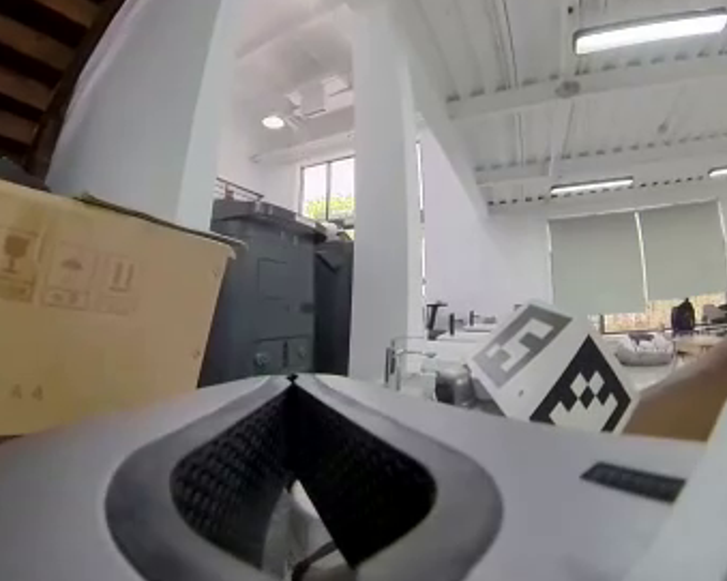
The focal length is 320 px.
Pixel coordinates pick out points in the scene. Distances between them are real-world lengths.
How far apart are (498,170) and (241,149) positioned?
3772 mm

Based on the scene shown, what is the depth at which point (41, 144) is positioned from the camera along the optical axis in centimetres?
141.0

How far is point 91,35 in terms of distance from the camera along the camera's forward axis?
97.8cm

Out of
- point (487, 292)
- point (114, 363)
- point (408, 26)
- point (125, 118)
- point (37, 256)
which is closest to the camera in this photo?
point (37, 256)

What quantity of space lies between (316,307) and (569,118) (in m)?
3.702

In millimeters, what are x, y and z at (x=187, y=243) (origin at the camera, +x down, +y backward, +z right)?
(-56, -386, -232)

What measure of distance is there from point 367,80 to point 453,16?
1209mm

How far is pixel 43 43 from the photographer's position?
87.8 cm

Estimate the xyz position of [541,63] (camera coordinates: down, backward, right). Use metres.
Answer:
(-1.884, -2.354, 1.705)

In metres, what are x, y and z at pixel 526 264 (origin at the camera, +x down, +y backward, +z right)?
(-0.361, -5.715, 2.897)

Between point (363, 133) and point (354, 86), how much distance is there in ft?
1.034

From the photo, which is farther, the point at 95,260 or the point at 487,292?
the point at 487,292

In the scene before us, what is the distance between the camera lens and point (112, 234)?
0.948 feet

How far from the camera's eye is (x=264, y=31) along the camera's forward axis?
7.113 ft

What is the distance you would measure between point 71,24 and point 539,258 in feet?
22.087

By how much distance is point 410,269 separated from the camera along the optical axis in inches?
54.07

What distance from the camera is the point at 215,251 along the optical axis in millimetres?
435

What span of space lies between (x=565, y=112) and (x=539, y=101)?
61.8 cm

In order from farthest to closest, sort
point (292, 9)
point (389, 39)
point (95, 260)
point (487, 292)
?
point (487, 292) > point (292, 9) > point (389, 39) > point (95, 260)

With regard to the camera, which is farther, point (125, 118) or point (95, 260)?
point (125, 118)

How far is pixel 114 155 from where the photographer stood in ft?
2.827

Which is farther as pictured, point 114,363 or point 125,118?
point 125,118

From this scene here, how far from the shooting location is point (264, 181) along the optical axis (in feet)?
12.574
